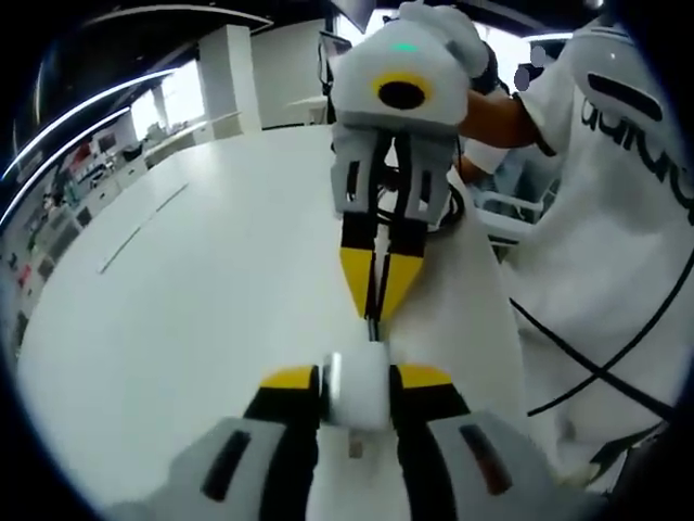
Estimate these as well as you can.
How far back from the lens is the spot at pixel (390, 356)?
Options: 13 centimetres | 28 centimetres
13 centimetres
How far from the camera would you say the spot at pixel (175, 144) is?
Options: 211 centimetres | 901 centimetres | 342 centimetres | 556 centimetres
211 centimetres
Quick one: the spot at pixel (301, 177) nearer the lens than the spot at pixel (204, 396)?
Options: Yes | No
No
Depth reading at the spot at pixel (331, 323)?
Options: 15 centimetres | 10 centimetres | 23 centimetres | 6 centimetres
15 centimetres
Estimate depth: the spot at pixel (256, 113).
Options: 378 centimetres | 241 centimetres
378 centimetres
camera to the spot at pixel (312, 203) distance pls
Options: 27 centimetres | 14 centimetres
27 centimetres
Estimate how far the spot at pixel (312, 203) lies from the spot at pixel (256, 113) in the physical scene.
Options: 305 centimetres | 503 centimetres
503 centimetres
